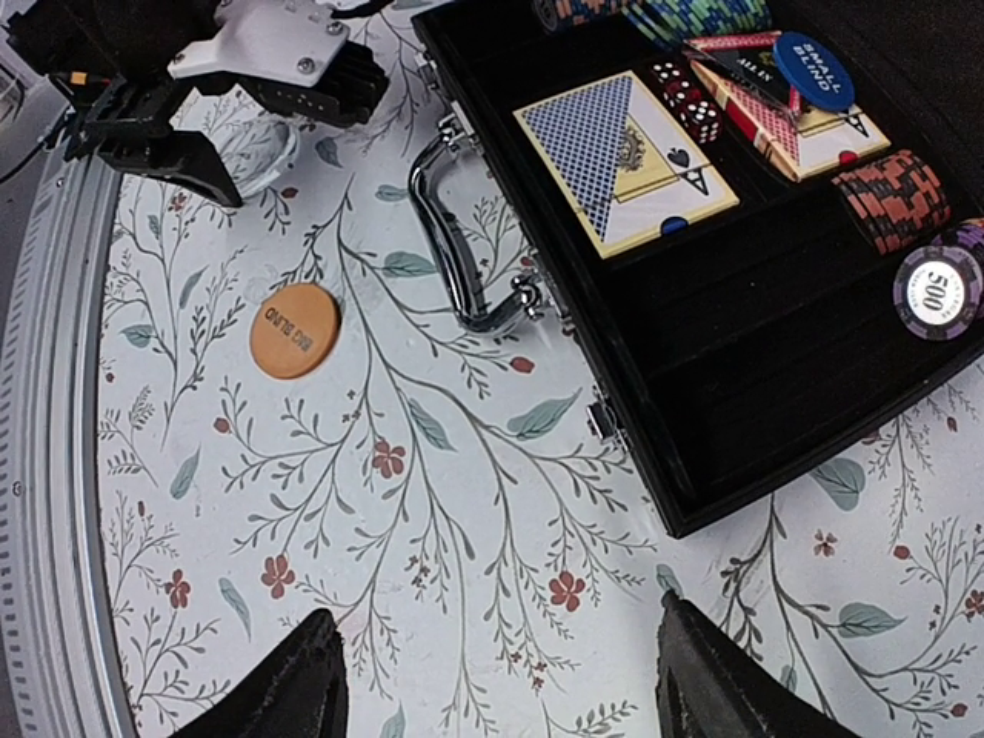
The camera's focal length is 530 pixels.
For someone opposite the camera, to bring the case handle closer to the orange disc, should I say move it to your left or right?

right

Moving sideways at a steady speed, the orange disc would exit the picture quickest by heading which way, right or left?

left

